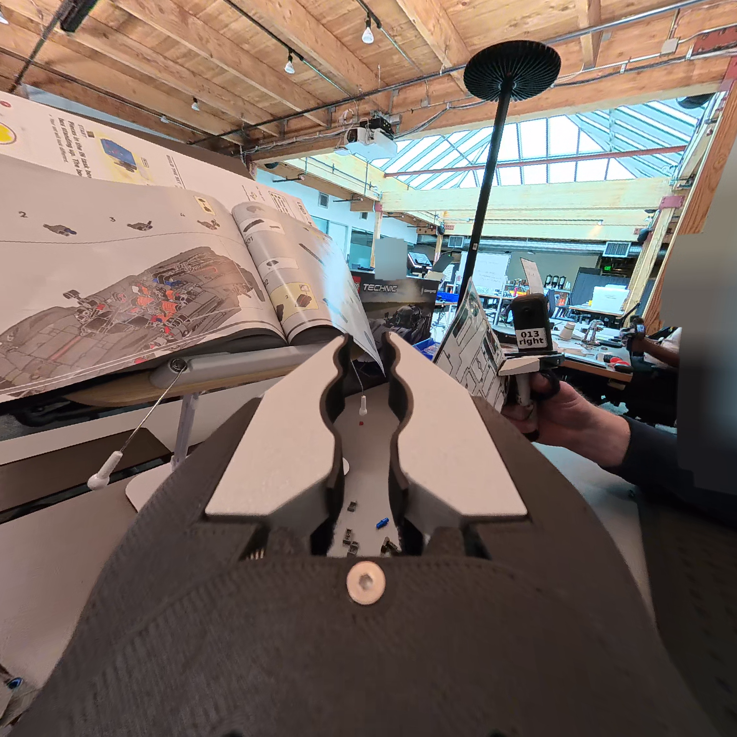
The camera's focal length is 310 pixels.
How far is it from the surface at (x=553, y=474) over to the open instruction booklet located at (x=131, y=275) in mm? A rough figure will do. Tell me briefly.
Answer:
About 303 mm, straight-line.
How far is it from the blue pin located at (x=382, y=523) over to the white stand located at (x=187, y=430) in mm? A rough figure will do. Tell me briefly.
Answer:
About 224 mm, straight-line.
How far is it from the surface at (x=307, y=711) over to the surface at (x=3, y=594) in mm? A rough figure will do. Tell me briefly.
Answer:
About 357 mm, straight-line.
